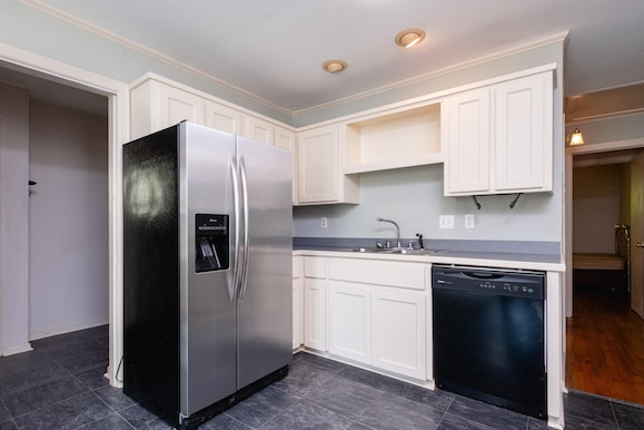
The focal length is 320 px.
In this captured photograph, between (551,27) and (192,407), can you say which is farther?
(551,27)

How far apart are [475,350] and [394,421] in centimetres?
68

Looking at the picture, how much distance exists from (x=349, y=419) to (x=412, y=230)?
5.46 ft

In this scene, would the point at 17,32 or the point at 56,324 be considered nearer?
the point at 17,32

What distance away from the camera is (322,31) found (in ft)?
7.60

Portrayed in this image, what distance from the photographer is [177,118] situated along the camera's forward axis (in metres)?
2.31

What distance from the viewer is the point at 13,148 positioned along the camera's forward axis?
296cm

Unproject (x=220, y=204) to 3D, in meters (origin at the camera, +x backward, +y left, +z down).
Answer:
(-1.92, 0.61, -0.06)

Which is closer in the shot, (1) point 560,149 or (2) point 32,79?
(1) point 560,149

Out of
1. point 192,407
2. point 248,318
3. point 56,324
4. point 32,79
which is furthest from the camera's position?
point 56,324

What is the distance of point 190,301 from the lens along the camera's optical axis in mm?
1743

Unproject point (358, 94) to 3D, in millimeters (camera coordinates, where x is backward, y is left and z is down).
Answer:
(-3354, -371, -1230)

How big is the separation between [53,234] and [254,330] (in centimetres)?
281

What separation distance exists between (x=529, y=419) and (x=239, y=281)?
191 cm

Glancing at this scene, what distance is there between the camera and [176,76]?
2.74 metres

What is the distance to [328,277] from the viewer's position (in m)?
2.74

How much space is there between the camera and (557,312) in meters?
1.87

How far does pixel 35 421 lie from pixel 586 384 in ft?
12.0

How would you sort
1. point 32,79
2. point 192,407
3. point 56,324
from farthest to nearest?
point 56,324, point 32,79, point 192,407

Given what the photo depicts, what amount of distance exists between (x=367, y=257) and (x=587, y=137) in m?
3.49

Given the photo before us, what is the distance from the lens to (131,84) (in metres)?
2.36

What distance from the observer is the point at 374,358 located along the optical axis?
2.49 metres

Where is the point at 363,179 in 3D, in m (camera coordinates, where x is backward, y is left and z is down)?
(-3.30, -0.41, -0.35)
